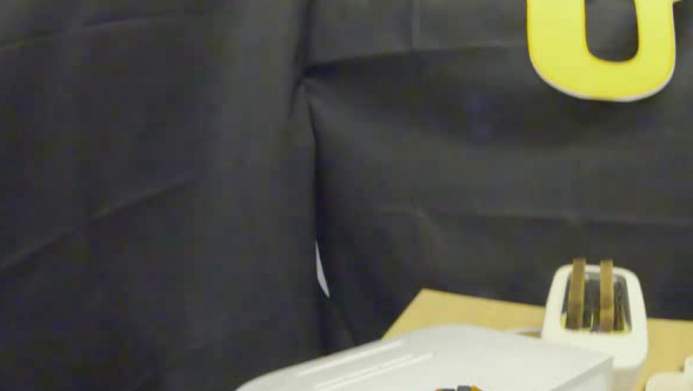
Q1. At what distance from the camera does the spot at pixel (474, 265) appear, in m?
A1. 0.830 m

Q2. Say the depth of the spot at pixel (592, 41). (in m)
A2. 0.556 m

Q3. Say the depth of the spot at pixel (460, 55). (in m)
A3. 0.709 m

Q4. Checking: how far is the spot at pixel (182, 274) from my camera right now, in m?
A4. 0.737 m

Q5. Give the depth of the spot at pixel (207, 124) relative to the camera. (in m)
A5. 0.753 m

